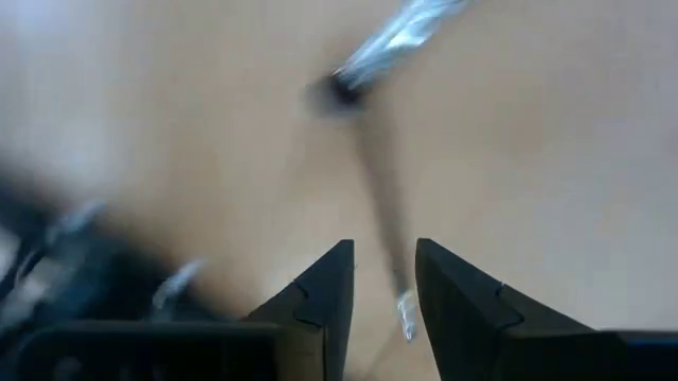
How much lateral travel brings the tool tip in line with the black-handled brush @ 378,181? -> Roughly 1.0cm right for the black-handled brush @ 378,181.
